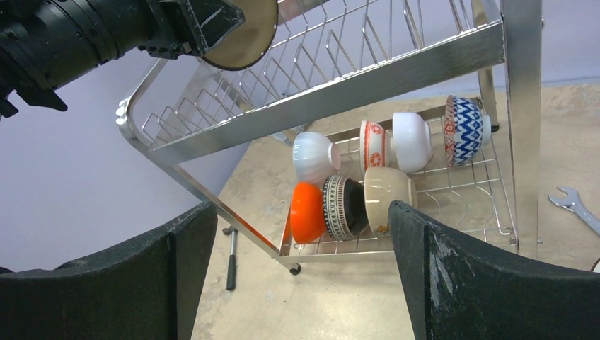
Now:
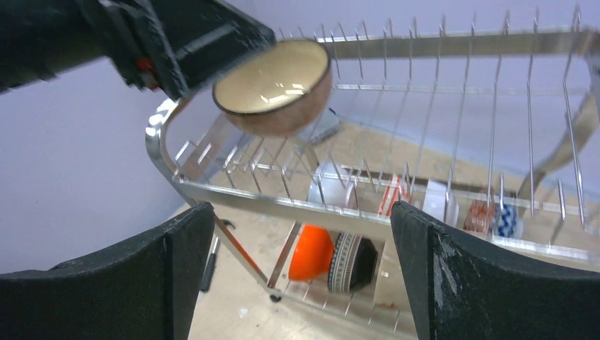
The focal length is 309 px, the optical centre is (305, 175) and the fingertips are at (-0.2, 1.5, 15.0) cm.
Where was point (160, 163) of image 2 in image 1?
[136, 144]
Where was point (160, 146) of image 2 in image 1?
[132, 129]
